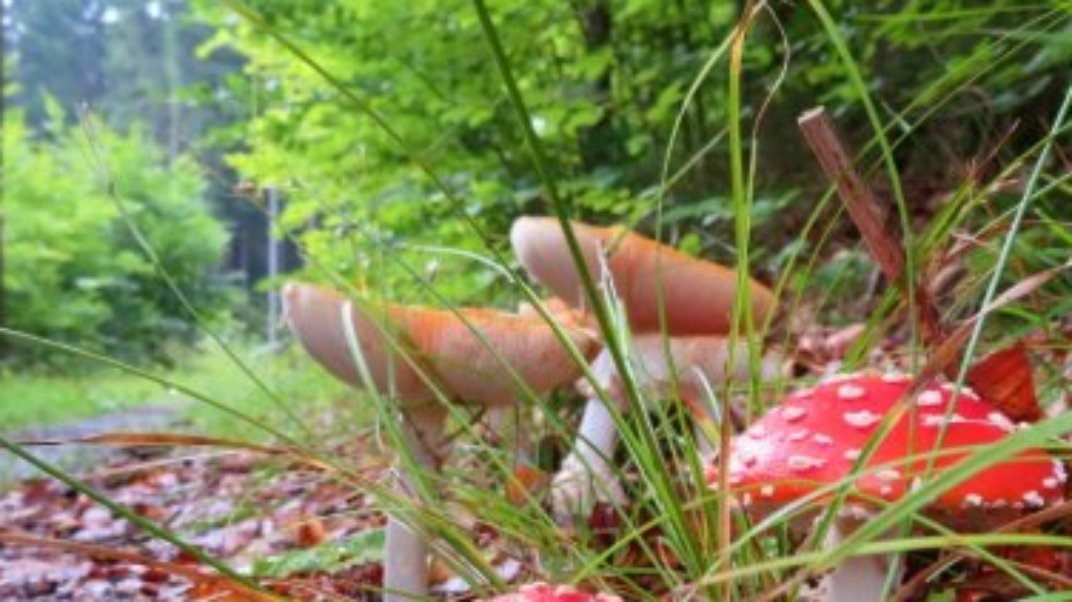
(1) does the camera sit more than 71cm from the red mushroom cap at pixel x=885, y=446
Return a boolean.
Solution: False
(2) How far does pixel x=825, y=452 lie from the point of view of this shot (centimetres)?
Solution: 39.0
